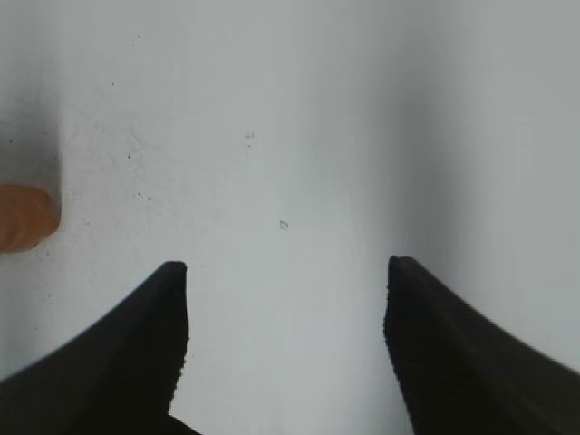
The surface at (375, 243) sits 0.368 metres from the camera.
A straight line from the surface at (375, 243) to the surface at (461, 27) would be 0.187 metres long.
Going straight from the surface at (3, 114) to the surface at (372, 226) covers 0.349 metres.
